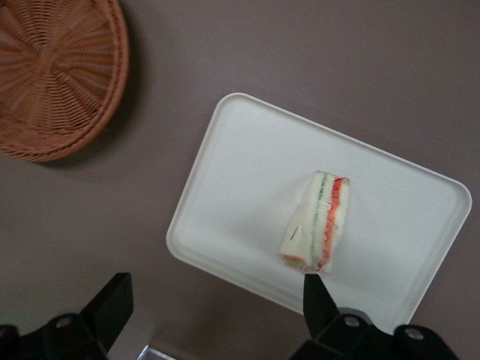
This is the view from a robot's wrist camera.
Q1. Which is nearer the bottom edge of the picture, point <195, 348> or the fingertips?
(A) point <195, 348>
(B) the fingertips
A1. A

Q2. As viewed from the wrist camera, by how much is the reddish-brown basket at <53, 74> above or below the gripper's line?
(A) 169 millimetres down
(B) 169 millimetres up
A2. B

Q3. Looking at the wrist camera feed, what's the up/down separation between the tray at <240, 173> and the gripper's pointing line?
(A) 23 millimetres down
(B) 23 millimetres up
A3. B

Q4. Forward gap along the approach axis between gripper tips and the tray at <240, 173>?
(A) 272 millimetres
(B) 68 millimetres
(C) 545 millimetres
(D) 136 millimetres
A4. A

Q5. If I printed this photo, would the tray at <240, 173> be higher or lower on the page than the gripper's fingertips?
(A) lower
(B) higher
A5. B

